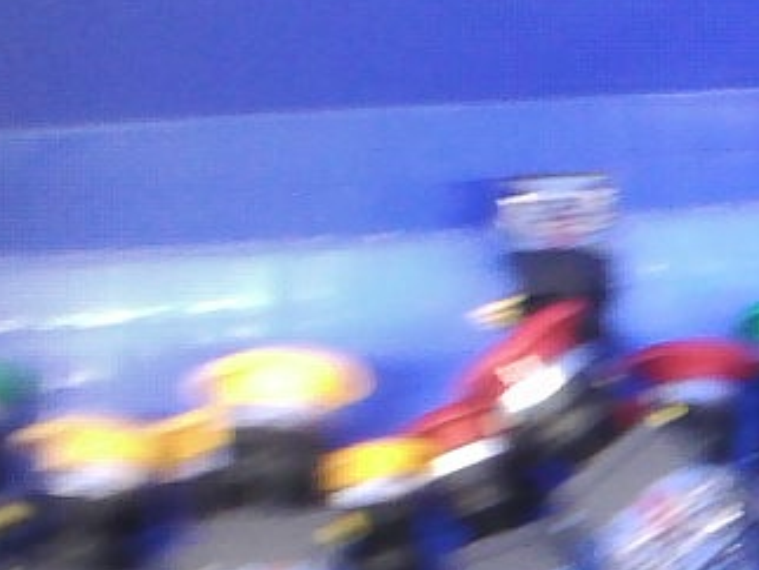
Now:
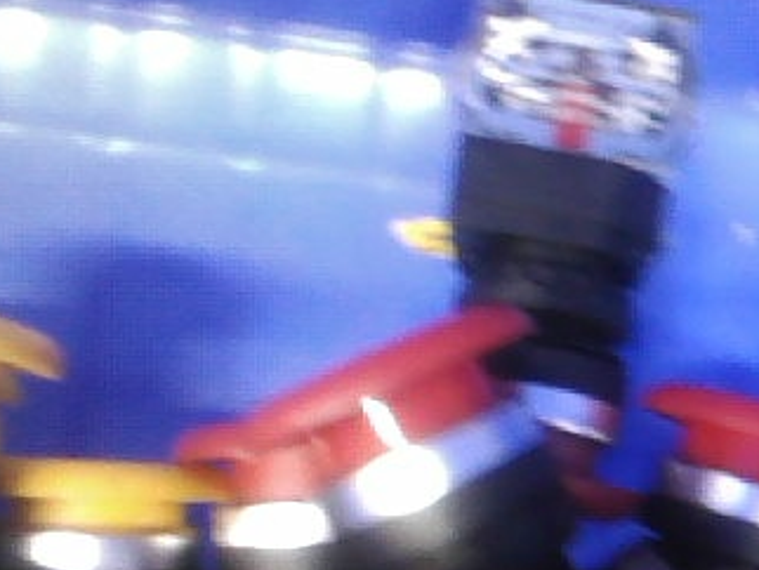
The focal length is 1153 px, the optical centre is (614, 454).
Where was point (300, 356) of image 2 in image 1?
[440, 393]
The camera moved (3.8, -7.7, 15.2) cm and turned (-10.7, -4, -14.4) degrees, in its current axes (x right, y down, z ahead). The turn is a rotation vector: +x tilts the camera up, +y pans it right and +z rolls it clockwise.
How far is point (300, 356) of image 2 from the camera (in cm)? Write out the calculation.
Same point in image 1: (440, 393)
Lens distortion: small
With the camera's turn undone = (440, 393) rotated by (10.7, 4, 14.4) degrees = (565, 143)
Parallax in x = 565 − 300 = 265 px
Pixels from centre = 565 − 614 = -49 px
Depth = (focal length × move right − pixels from centre × move ahead) / parallax = (1153 × 3.8 − (-49) × 15.2) / 265 = (4381.4 − (-744.8)) / 265 = 5126.2 / 265 = 19.3 cm
